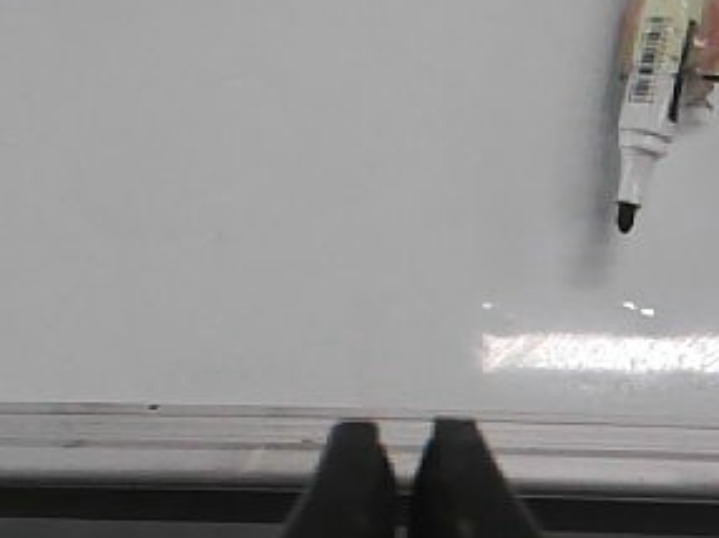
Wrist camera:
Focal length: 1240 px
Question: I need to know: is the spot at (26, 398) nearer the camera than the spot at (333, 483) is?
A) No
B) Yes
Answer: A)

Question: camera to the spot at (632, 534) distance pls
A) 33.3 cm
B) 65.6 cm
Answer: A)

Question: How far does the spot at (300, 280) lie from the point of view of this shot?
A) 33.6 cm
B) 23.3 cm
Answer: A)

Question: depth of the spot at (451, 438)
A) 11.3 cm
B) 7.5 cm
Answer: A)

Question: Measure the spot at (300, 280) to the spot at (632, 534), straight line.
A) 19.6 cm
B) 11.0 cm
Answer: B)

Question: How far does the spot at (637, 496) lie from the point of view of this shot?
A) 21.1 cm
B) 32.4 cm
Answer: B)

